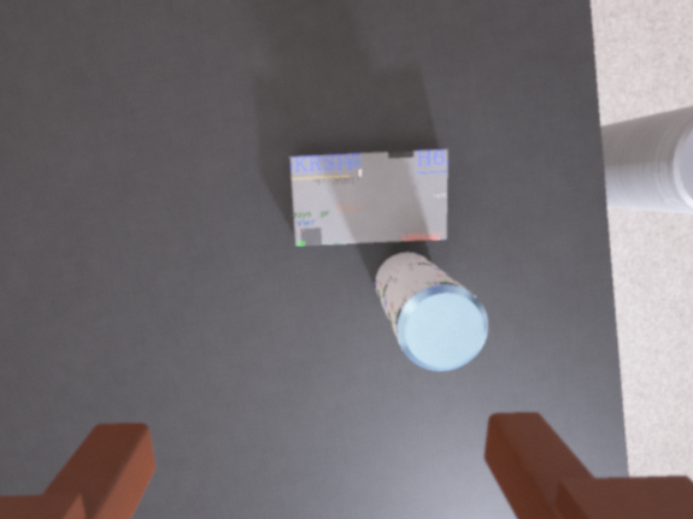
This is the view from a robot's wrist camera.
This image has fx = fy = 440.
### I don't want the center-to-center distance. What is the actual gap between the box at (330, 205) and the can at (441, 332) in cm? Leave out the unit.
1.3

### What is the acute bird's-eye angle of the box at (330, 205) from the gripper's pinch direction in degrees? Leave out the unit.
2

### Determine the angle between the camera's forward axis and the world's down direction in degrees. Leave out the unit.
10

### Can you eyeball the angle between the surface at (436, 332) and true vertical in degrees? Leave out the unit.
90

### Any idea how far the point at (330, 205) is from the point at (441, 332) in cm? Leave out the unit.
14.2

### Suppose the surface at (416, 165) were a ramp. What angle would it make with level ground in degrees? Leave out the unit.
0

